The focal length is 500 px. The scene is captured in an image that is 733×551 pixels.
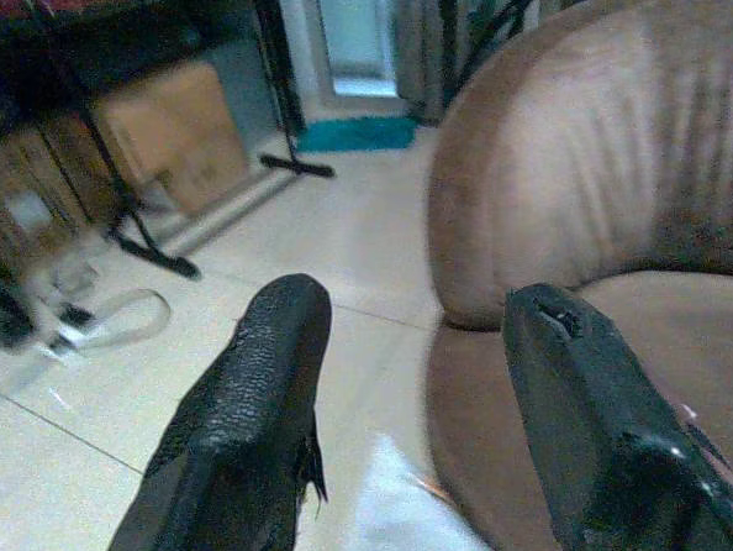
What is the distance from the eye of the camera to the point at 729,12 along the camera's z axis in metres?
0.593

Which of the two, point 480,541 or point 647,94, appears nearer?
point 480,541

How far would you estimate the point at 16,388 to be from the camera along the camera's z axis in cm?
119.7

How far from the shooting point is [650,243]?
67.4cm

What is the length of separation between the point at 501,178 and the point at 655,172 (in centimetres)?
23.6

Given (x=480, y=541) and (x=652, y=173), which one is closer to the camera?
(x=480, y=541)

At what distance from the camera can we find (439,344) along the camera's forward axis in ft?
2.172

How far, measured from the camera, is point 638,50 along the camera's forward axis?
0.608 meters

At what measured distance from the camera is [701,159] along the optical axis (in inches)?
24.49

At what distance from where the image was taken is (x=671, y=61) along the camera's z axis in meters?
0.607

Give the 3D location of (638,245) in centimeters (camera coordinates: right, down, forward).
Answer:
(37.1, -4.1, 67.6)

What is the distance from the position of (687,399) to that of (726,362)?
0.076 m

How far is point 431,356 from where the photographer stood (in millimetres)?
661

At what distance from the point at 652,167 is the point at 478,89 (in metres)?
0.248

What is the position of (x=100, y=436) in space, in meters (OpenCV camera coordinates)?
(-0.549, 0.333, 1.058)

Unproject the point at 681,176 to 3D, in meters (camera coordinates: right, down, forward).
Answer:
(0.405, -0.128, 0.632)

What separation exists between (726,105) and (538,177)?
262mm

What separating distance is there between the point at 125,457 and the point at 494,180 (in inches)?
35.34

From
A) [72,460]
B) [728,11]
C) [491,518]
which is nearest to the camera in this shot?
[491,518]

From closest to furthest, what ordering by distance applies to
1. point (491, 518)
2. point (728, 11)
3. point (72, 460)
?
point (491, 518), point (728, 11), point (72, 460)

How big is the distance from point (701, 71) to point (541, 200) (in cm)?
26.6

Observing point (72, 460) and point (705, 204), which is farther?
point (72, 460)

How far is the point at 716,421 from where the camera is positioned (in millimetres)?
477
